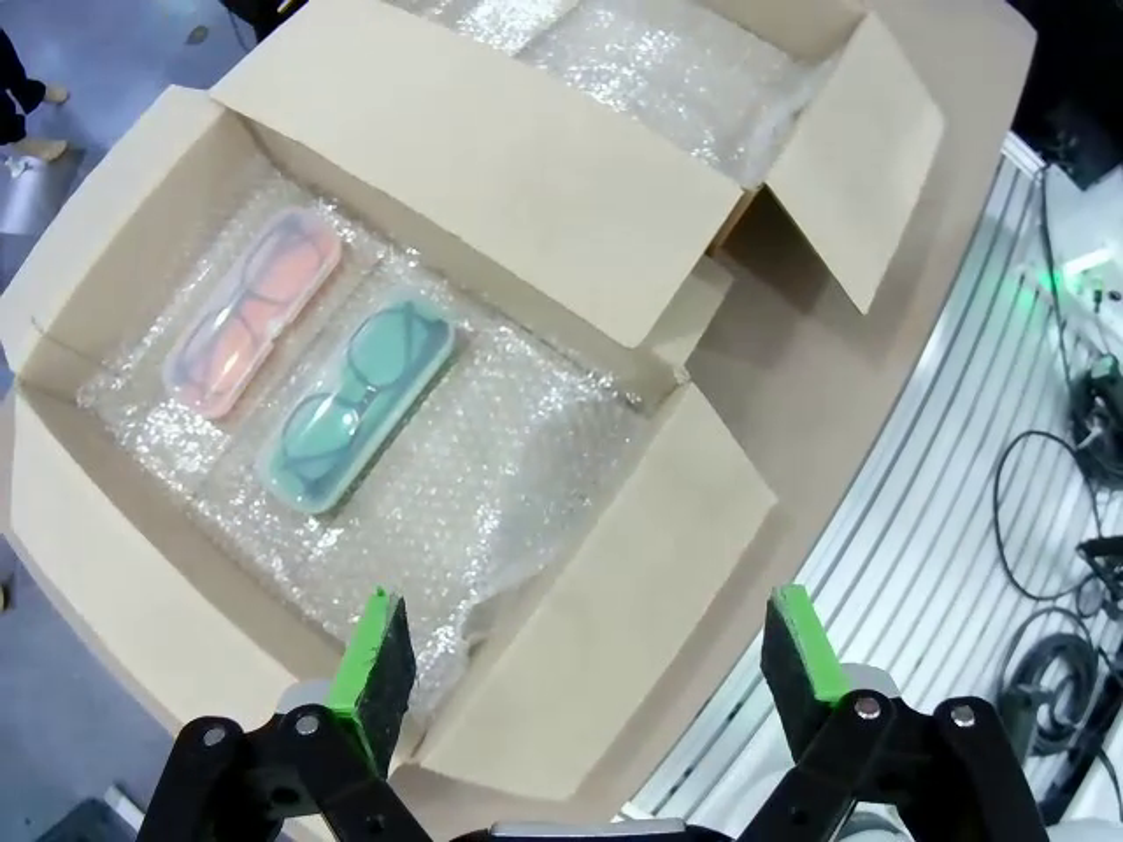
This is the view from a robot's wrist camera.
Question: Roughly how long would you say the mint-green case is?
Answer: 0.159 m

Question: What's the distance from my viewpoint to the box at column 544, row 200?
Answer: 0.355 m

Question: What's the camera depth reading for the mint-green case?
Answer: 0.394 m

